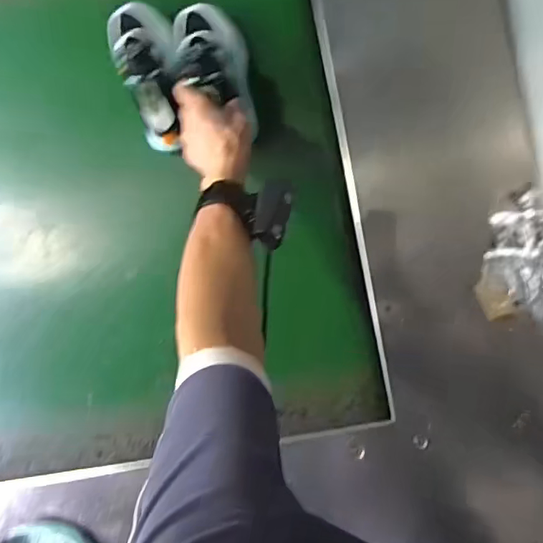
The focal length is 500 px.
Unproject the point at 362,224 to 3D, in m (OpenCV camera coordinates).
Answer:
(0.124, -0.064, 0.674)

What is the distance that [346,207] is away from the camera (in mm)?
672

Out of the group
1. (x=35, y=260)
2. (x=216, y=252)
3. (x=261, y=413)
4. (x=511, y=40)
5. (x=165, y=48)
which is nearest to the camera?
(x=261, y=413)

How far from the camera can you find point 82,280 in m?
0.773

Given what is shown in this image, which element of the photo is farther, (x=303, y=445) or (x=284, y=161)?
(x=303, y=445)

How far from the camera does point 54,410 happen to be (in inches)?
30.01

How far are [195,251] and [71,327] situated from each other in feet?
1.371

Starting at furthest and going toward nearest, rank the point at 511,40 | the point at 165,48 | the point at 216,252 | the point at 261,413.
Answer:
1. the point at 165,48
2. the point at 511,40
3. the point at 216,252
4. the point at 261,413

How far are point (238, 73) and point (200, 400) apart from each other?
1.685 ft

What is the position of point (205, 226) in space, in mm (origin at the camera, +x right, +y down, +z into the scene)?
(-61, -42, 467)

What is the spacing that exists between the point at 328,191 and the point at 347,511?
0.536m

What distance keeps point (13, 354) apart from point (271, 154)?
49.6 cm

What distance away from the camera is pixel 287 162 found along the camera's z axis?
67.5 centimetres

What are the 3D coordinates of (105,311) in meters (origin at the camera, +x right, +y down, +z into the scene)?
(-0.252, 0.061, 0.767)

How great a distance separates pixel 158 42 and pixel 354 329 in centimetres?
47.5

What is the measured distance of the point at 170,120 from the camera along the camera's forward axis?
0.645 m

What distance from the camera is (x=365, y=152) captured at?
0.670 m

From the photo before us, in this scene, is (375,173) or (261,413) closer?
(261,413)

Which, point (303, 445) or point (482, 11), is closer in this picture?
point (482, 11)

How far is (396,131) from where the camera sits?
662 mm

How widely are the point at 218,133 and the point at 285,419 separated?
0.392 metres

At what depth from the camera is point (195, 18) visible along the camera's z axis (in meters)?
0.690

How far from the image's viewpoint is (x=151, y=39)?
68.8cm
